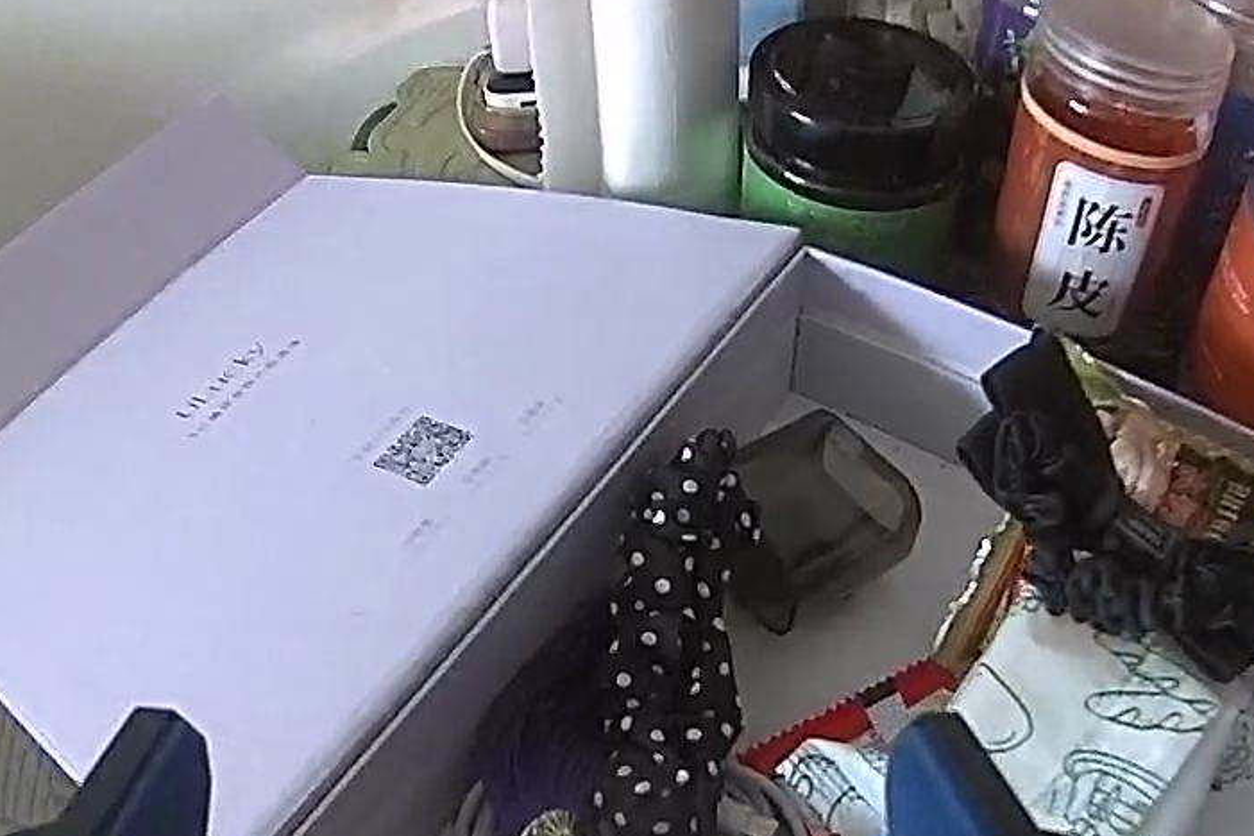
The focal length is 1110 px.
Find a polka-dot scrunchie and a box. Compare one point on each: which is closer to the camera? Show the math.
Polka-dot scrunchie: at (669, 661), depth ≈ 24.4 cm
Box: at (262, 450), depth ≈ 30.1 cm
Compare the depths: 24.4 < 30.1
Closer: polka-dot scrunchie
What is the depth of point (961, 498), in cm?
31.2
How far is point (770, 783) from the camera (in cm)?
24.9
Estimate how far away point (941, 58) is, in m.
0.337
